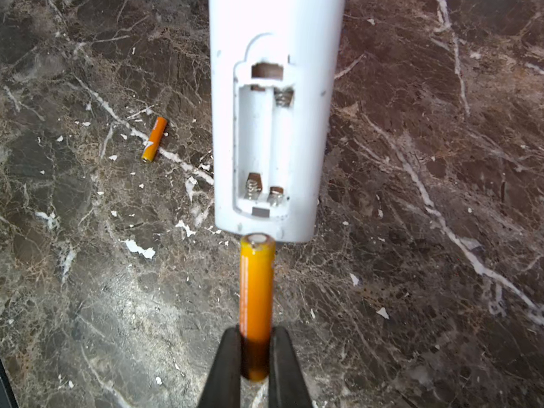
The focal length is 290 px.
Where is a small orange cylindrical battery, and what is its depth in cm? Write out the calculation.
Location: (256, 243)
Edge pixels: (254, 381), (258, 233)
Size in pixels = √((258 − 254)² + (381 − 233)²) = 148 px
Physical size ≈ 4.1 cm
Depth = focal length × physical size / size in pixels = 290 × 4.1 / 148 = 8.0 cm
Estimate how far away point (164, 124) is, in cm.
28.8
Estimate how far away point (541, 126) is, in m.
0.240
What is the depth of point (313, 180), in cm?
12.1
